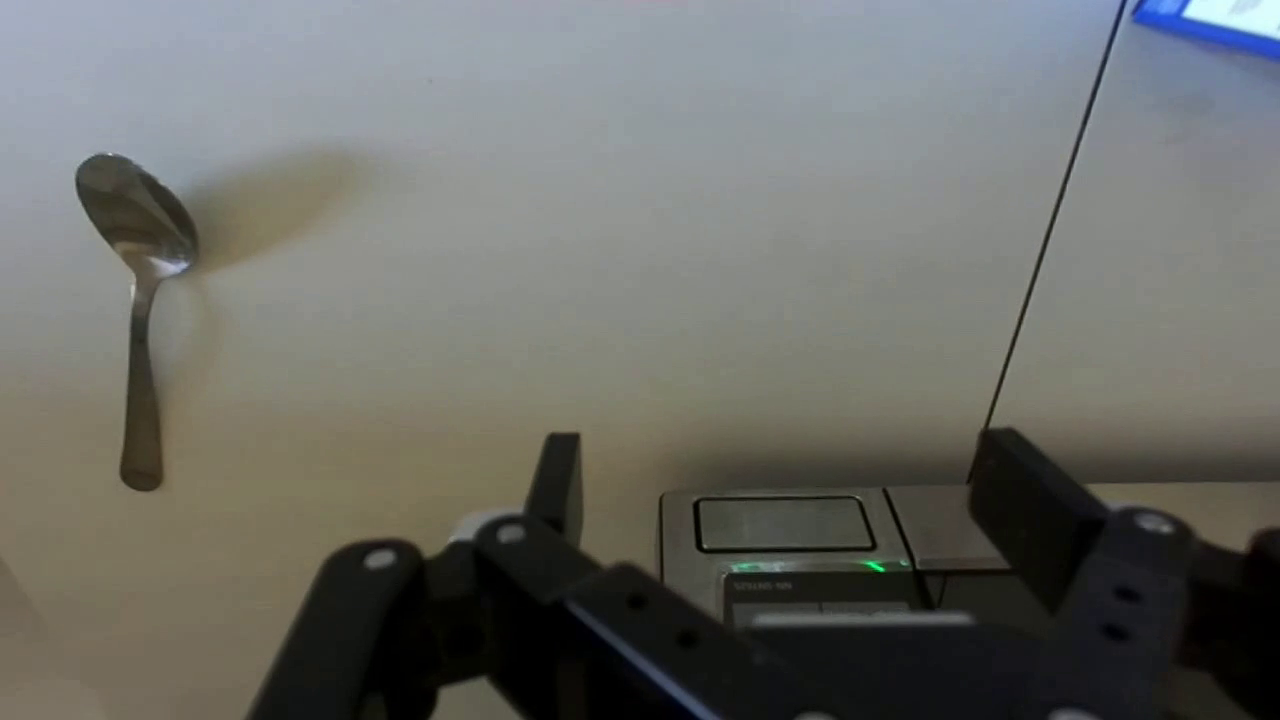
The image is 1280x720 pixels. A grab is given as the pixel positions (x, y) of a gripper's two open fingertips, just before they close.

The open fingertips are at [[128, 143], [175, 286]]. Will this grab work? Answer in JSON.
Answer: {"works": false, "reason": "slips"}

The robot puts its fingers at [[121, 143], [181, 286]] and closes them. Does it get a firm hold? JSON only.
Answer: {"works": false, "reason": "slips"}

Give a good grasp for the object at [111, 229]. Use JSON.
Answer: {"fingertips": [[78, 216], [228, 221]]}

